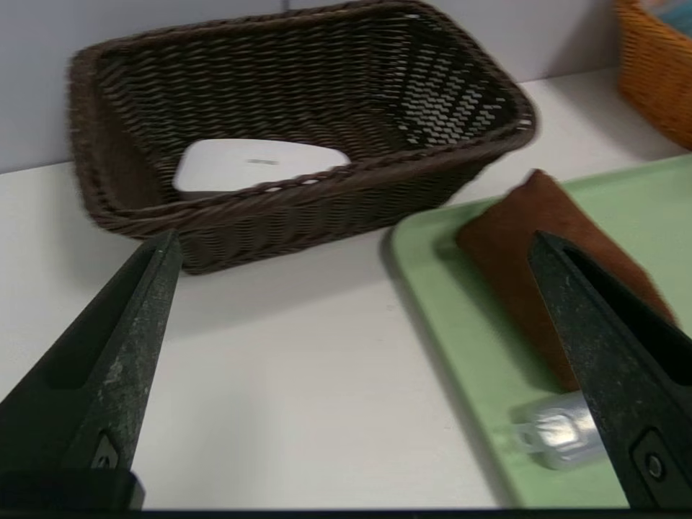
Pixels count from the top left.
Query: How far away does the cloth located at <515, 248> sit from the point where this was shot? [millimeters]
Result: Close to 304 millimeters.
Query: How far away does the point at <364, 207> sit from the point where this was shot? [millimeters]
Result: Close to 326 millimeters.
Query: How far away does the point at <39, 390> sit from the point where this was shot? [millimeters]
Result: Close to 68 millimeters.
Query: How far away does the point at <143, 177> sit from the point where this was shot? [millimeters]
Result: Close to 348 millimeters.
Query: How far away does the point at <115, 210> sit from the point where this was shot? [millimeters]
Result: Close to 241 millimeters.
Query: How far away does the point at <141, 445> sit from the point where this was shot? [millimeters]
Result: Close to 262 millimeters.
